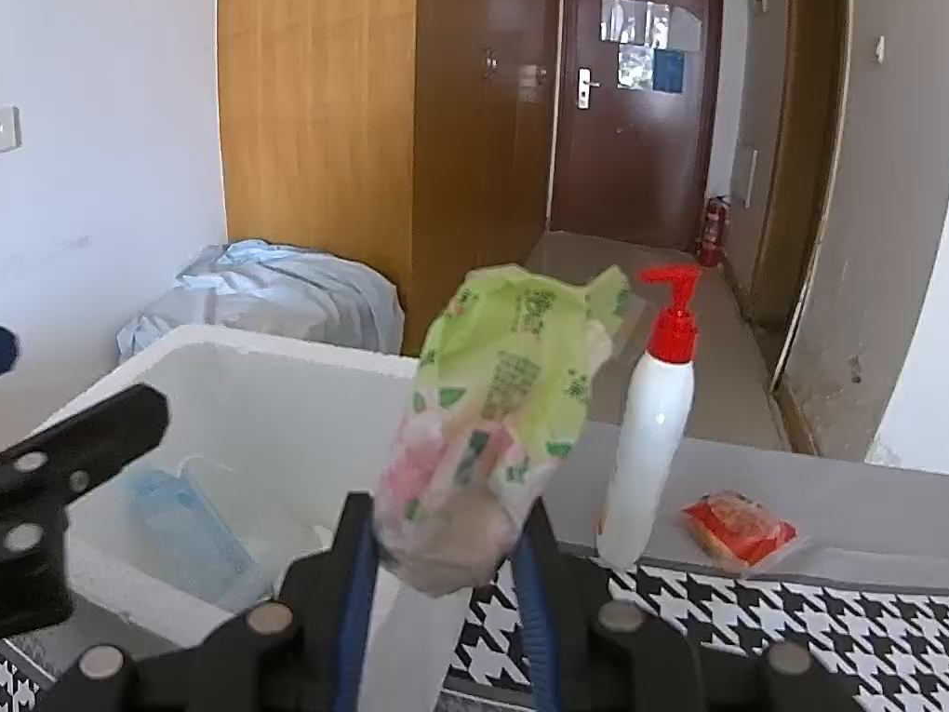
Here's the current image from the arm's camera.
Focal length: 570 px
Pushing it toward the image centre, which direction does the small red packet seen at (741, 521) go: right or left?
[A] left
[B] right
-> A
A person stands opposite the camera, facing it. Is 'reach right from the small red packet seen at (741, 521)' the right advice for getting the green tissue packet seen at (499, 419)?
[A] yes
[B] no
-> A
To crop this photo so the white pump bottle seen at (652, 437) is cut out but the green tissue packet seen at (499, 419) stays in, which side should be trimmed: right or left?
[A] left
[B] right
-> B
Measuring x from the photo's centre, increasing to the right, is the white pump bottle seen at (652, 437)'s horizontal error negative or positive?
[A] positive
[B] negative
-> A
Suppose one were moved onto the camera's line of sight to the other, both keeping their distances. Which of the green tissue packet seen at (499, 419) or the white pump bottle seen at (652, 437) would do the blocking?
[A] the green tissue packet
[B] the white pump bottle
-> A
